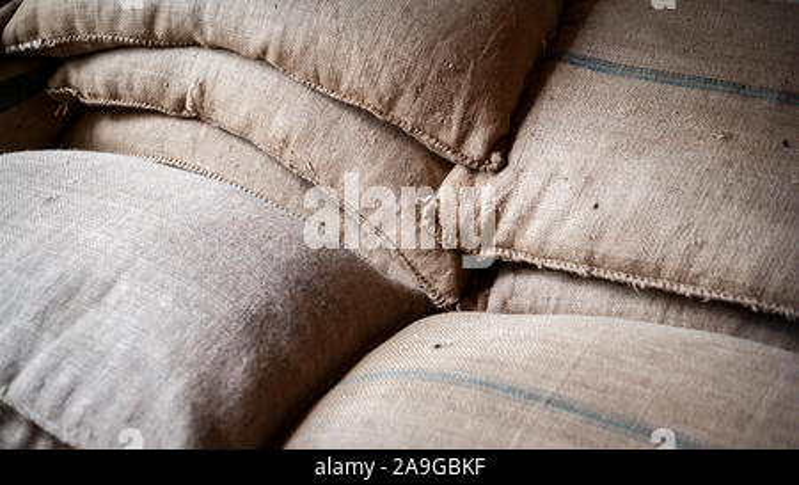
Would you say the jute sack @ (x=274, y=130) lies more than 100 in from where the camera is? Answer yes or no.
no
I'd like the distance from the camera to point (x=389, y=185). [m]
1.458 m
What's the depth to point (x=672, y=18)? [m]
1.479 m
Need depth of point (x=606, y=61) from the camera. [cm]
145.0 cm
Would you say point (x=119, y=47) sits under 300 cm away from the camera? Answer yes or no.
yes
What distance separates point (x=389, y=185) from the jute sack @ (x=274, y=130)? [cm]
17.8 cm
